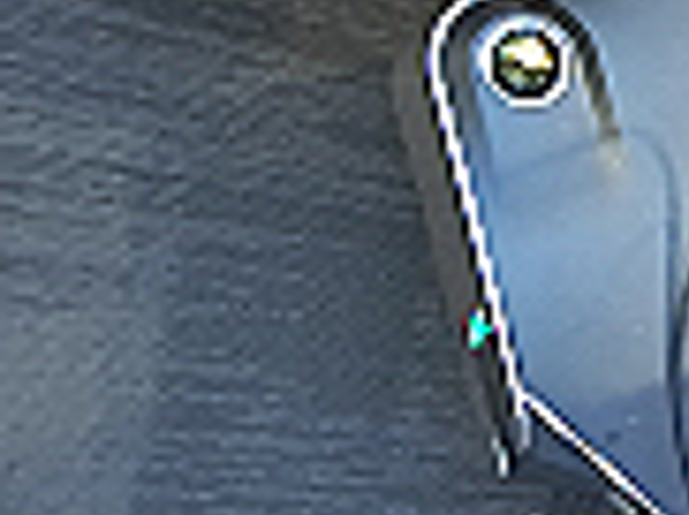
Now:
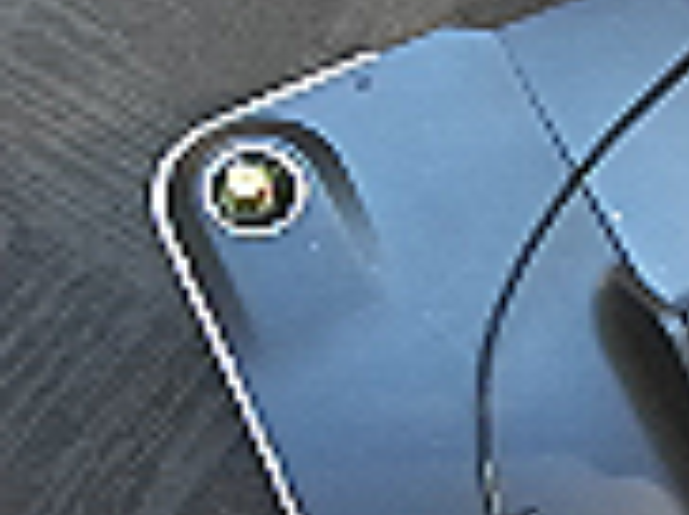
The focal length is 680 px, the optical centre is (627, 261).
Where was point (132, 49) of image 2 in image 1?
[223, 230]
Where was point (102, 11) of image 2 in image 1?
[176, 204]
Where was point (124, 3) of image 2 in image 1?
[193, 187]
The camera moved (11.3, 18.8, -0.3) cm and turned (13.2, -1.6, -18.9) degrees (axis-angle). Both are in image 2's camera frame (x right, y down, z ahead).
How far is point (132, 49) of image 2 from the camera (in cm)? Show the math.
In image 1: (223, 230)
Lens distortion: small
Without the rotation = (223, 230) rotated by (-13.2, 1.6, 18.9) degrees = (256, 260)
Parallax in y = 260 − 49 = 211 px
Pixels from centre = 260 − 261 = -1 px
Depth = (focal length × move down − pixels from centre × move ahead) ÷ parallax = (680 × 18.8 − (-1) × (-0.3)) ÷ 211 = (12784 − 0.3) ÷ 211 = 12783.7 ÷ 211 = 60.6 cm
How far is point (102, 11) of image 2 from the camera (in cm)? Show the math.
In image 1: (176, 204)
Lens distortion: small
Without the rotation = (176, 204) rotated by (-13.2, 1.6, 18.9) degrees = (226, 222)
Parallax in y = 222 − 11 = 211 px
Pixels from centre = 222 − 261 = -39 px
Depth = (focal length × move down − pixels from centre × move ahead) ÷ parallax = (680 × 18.8 − (-39) × (-0.3)) ÷ 211 = (12784 − 11.7) ÷ 211 = 12772.3 ÷ 211 = 60.5 cm
